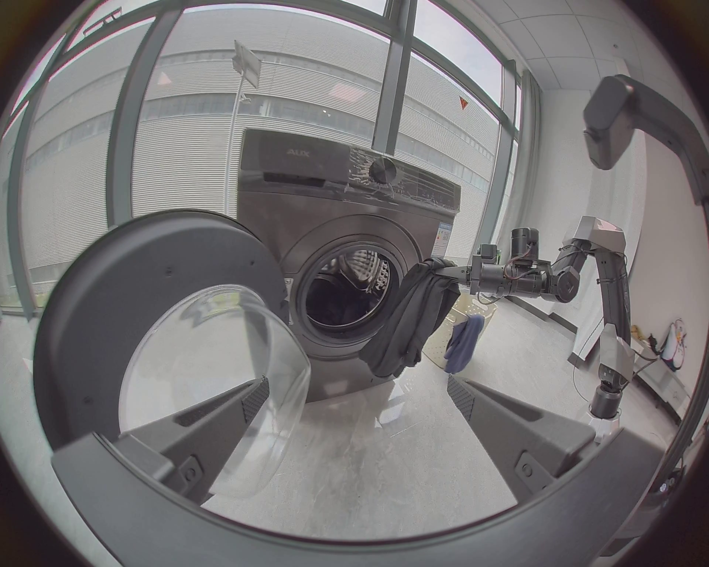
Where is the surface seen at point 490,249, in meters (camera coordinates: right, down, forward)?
(0.263, -0.065, 0.321)

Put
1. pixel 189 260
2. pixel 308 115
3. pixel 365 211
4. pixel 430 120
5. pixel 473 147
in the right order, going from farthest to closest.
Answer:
1. pixel 473 147
2. pixel 430 120
3. pixel 308 115
4. pixel 365 211
5. pixel 189 260

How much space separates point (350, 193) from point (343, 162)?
0.066 metres

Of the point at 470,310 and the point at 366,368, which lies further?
the point at 470,310

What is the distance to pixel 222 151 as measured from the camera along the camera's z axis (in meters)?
0.748

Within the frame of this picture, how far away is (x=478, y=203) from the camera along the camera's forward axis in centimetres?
168.2

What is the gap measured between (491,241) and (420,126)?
4.599 feet

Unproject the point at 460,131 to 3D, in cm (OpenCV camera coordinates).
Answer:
(90.5, -128.8, 123.5)

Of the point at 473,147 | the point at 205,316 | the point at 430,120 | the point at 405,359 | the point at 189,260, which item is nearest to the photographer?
the point at 189,260

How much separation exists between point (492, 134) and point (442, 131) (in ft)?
2.714

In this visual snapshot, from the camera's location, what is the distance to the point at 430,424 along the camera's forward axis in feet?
2.073

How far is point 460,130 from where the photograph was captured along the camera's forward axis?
48.35 inches

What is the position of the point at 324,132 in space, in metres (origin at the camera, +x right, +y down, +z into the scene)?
(-0.167, -0.854, 0.907)

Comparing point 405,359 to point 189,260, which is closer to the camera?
point 189,260

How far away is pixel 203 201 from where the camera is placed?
0.806m

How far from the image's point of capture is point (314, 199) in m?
0.367

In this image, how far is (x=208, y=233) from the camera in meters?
0.163

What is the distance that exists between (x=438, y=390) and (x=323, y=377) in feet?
1.886

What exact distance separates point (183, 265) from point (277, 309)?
9.07 inches

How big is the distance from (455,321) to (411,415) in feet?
1.516

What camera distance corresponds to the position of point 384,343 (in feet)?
1.607

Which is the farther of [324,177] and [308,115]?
[308,115]

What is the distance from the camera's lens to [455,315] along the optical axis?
0.823 meters
